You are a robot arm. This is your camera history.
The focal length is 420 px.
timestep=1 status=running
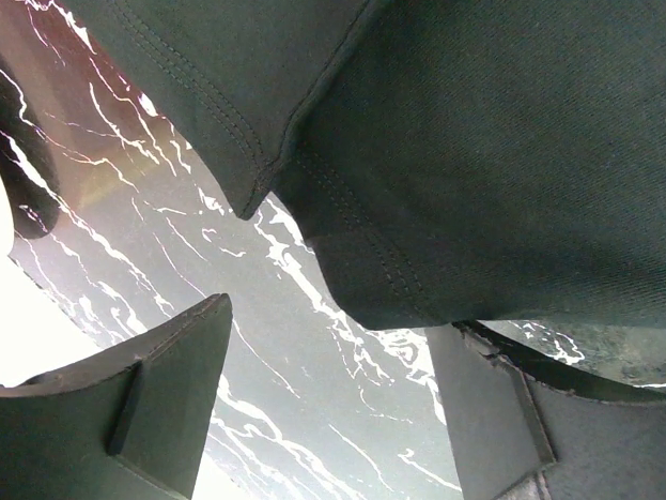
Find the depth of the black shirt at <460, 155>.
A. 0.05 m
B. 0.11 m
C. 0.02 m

B

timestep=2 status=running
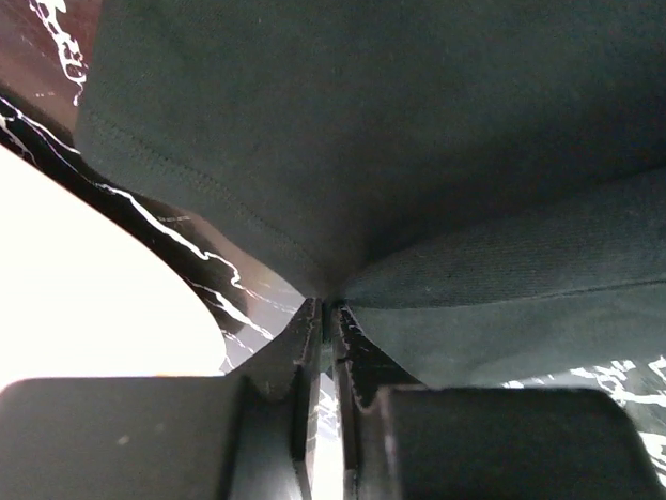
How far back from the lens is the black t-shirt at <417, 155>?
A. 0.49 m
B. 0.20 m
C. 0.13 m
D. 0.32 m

C

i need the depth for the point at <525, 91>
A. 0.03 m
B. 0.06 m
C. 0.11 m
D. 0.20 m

C

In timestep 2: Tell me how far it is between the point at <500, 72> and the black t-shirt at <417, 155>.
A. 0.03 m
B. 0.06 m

A

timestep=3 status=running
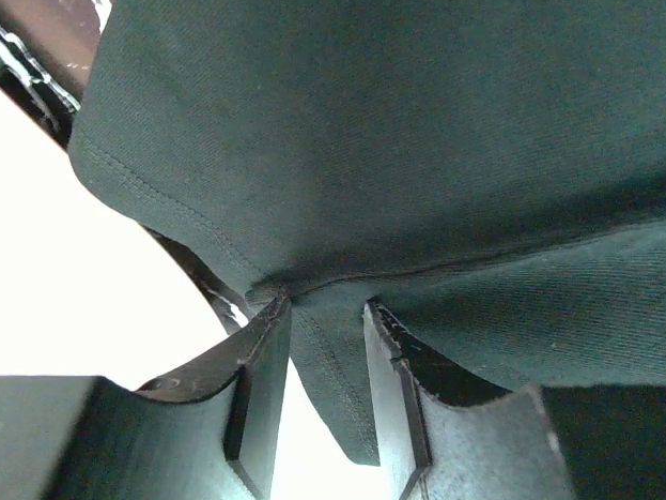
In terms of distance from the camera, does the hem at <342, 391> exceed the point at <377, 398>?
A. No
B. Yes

B

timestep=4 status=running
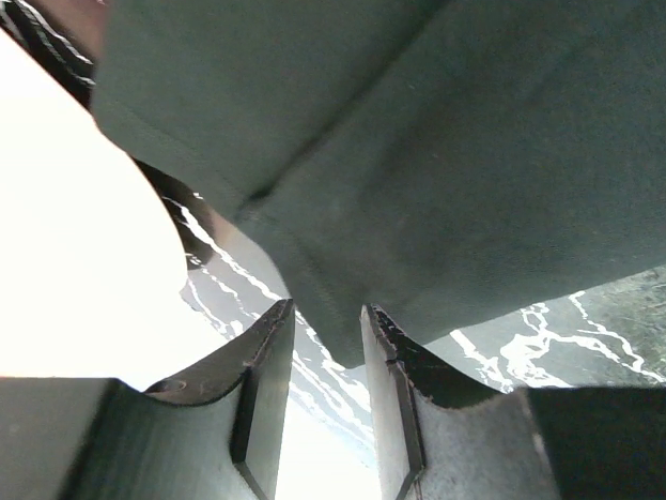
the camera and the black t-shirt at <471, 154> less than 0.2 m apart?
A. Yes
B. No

A

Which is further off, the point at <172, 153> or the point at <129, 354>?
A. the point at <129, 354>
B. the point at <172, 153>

A

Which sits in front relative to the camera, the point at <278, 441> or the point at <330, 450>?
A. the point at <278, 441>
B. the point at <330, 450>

A

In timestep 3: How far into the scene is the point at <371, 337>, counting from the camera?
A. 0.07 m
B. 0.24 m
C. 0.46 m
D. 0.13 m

D

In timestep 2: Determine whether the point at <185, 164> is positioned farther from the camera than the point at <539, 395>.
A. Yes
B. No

A

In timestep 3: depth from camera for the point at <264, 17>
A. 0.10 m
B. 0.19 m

A

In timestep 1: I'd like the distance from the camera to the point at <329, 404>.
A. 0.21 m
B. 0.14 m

A

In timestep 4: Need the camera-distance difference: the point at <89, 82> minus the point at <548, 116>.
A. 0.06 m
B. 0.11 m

B

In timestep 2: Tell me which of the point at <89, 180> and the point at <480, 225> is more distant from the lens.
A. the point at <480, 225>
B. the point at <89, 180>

B

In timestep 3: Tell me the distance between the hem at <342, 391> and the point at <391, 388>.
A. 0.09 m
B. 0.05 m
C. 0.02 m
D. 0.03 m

A

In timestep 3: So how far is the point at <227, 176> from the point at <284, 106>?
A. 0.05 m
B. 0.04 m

B

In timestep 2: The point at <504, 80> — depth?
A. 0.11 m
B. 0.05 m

A

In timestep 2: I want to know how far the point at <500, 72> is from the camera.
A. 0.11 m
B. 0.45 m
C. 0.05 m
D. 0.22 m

A

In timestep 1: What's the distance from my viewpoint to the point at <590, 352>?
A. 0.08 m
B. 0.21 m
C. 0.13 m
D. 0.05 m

C

